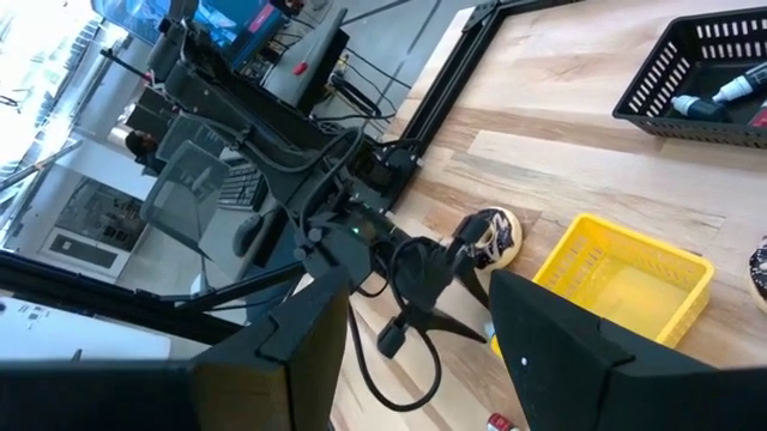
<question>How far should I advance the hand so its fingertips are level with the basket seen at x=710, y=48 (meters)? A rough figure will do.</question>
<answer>Roughly 0.31 meters.</answer>
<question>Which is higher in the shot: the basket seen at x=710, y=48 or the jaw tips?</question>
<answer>In the shot, the basket seen at x=710, y=48 appears higher than the jaw tips.</answer>
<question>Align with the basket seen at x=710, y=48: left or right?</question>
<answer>Right, that's it.</answer>
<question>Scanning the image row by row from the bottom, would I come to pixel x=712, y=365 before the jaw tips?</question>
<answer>Yes.</answer>
